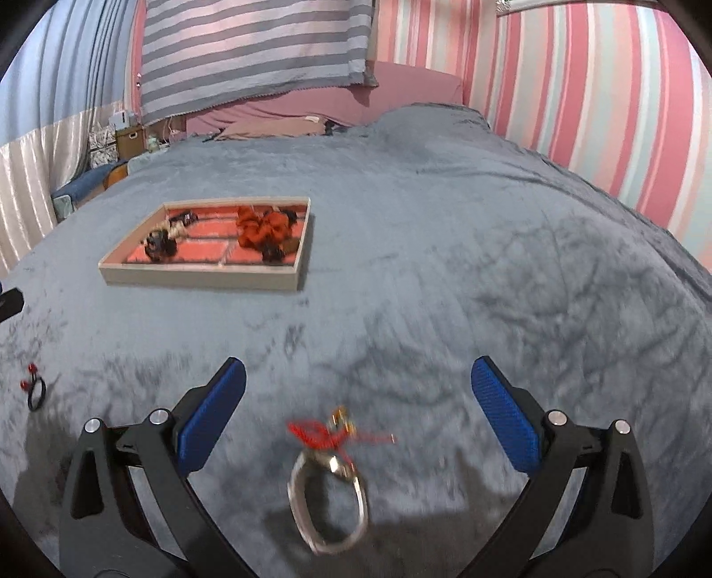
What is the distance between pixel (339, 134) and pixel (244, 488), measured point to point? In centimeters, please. About 170.3 cm.
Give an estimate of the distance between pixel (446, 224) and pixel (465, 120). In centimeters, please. About 127.1 cm.
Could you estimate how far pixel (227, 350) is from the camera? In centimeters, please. About 25.3 cm.
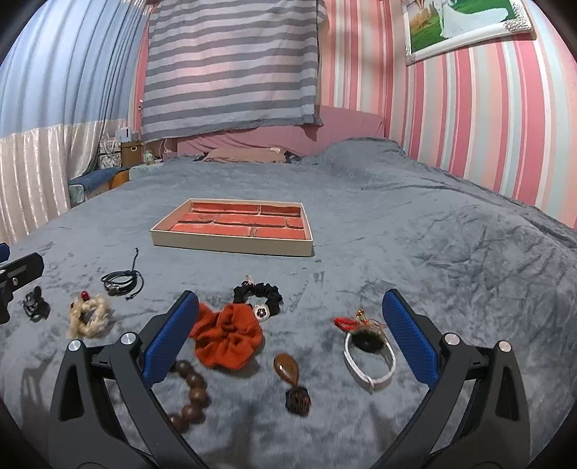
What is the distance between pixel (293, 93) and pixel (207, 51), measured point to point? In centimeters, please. About 96.5 cm.
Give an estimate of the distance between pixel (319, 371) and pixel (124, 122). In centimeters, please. About 284.2 cm.
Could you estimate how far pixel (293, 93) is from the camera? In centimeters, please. About 173.9 cm.
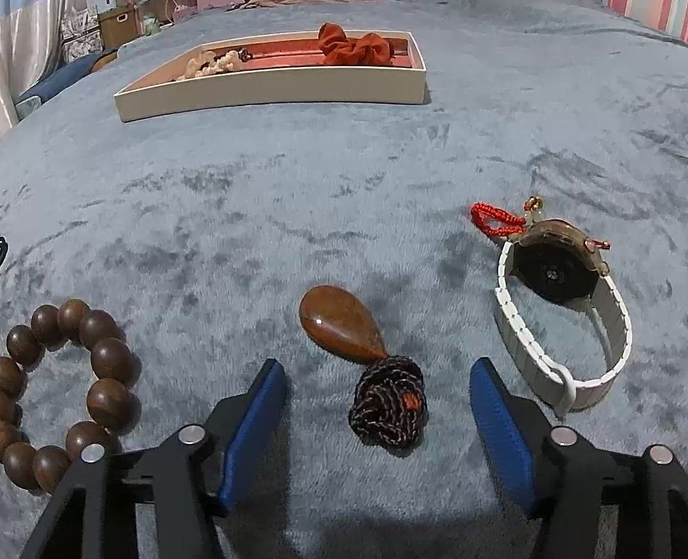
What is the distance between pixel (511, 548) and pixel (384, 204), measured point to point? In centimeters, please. About 16.8 cm.
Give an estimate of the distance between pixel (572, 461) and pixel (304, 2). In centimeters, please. About 171.3 cm.
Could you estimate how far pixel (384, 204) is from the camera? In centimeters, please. About 18.8 cm.
